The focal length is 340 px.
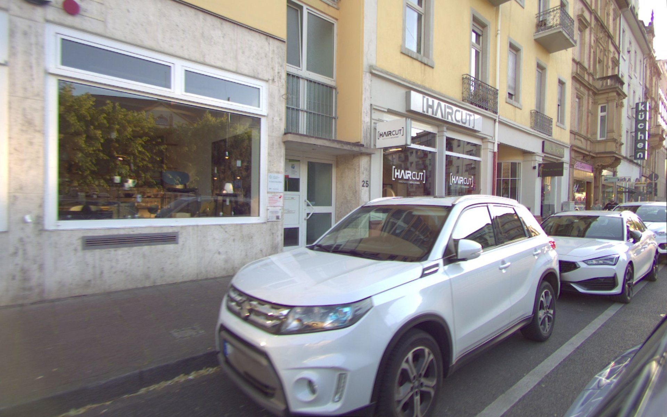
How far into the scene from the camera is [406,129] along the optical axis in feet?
25.7

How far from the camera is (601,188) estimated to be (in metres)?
22.9

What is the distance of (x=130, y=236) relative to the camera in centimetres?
509

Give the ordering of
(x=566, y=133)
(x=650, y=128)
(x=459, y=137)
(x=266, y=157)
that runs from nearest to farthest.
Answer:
(x=266, y=157)
(x=459, y=137)
(x=566, y=133)
(x=650, y=128)

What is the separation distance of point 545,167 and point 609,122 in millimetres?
9841

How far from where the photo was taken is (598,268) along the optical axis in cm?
530

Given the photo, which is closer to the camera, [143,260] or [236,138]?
[143,260]

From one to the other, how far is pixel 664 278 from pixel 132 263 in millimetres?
10192

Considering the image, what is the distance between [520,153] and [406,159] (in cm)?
507

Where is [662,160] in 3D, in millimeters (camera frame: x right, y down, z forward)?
(41324, -5279, 42722)

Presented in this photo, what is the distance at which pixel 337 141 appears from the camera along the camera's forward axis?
24.4ft

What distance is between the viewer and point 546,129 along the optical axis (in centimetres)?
1568

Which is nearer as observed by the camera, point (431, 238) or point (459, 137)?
point (431, 238)

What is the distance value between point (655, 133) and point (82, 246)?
49.0m

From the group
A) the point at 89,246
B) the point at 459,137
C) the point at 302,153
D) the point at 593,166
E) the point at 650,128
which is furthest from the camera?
the point at 650,128

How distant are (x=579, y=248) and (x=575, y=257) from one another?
22 cm

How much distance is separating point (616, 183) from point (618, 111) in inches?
249

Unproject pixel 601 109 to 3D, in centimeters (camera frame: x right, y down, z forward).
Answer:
(1700, -570, 2151)

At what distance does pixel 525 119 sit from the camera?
1446cm

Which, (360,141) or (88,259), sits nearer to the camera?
(88,259)

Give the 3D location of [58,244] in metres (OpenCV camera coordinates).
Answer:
(-3.57, 0.50, 4.56)

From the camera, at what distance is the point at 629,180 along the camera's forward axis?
28.8 meters

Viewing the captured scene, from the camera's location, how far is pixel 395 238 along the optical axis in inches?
173
